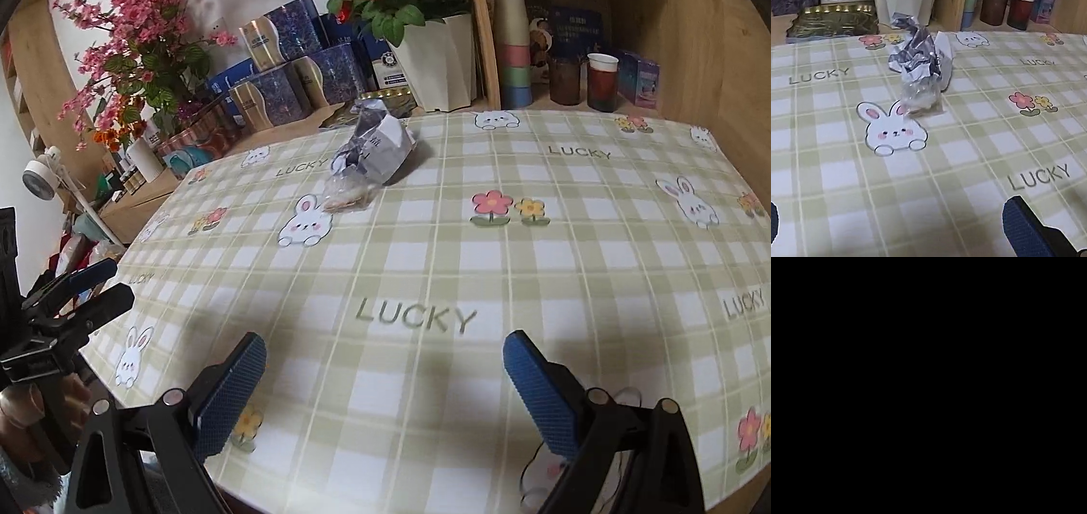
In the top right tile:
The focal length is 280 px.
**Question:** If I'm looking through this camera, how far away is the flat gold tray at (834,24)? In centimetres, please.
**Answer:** Approximately 58.6 centimetres.

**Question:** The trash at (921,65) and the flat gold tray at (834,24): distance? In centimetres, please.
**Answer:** approx 36.3 centimetres

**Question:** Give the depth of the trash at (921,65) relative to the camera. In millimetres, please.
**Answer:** I'd say 336 millimetres.

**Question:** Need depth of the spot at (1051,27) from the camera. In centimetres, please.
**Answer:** Depth: 81.3 centimetres.

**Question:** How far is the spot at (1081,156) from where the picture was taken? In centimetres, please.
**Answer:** Somewhere near 33.5 centimetres.

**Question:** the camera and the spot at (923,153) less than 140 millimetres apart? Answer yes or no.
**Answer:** No

